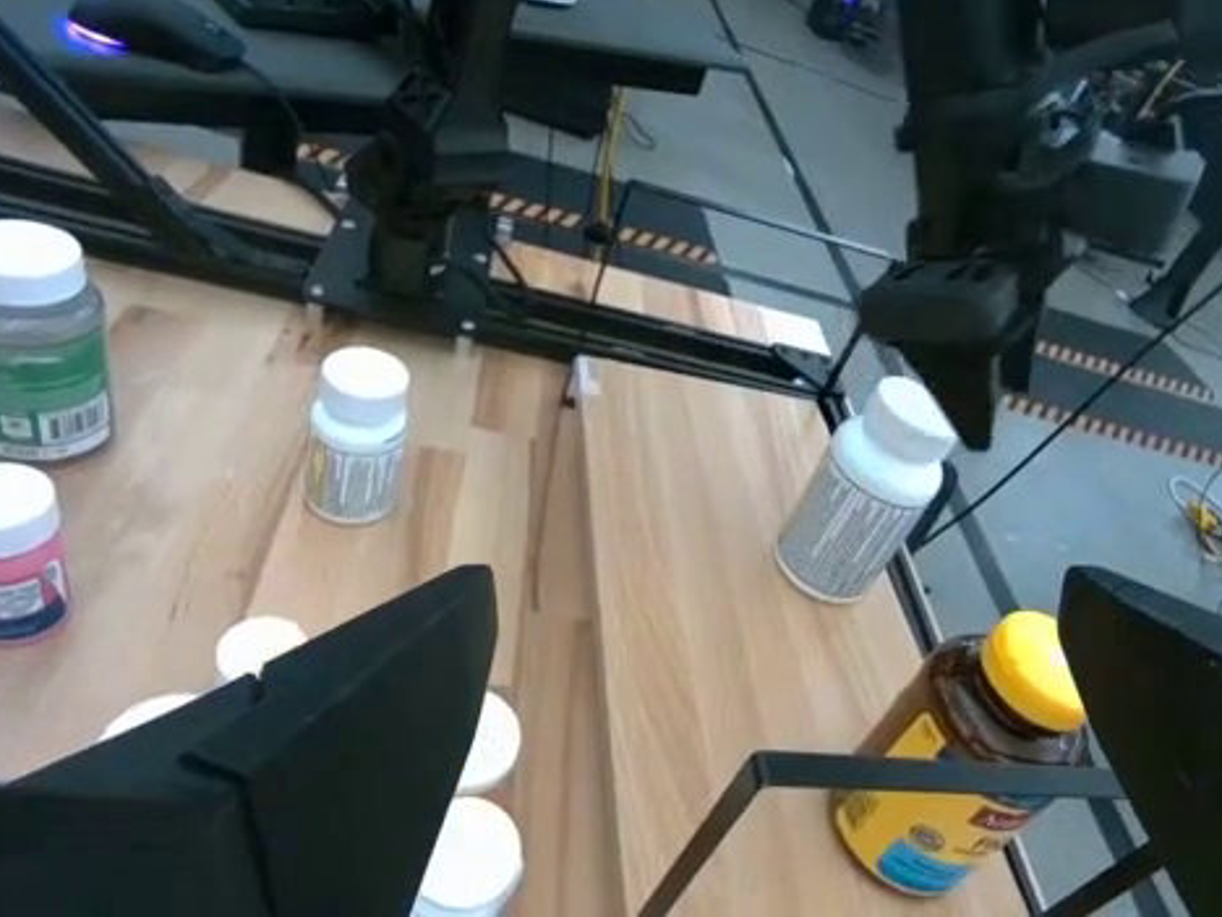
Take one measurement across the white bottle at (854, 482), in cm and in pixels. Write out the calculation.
Physical size ≈ 6.2 cm
Edges: (822, 460), (912, 523)
Size in pixels = √((912 − 822)² + (523 − 460)²) = 110 px
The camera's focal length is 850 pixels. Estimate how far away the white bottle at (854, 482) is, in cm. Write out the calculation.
Depth = focal length × physical size / size in pixels = 850 × 6.2 / 110 = 47.9 cm
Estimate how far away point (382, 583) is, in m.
0.466
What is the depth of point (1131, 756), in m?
0.092
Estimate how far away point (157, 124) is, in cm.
71.8
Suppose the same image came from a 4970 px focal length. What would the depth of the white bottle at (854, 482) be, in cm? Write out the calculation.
Depth = focal length × physical size / size in pixels = 4970 × 6.2 / 110 = 280.1 cm
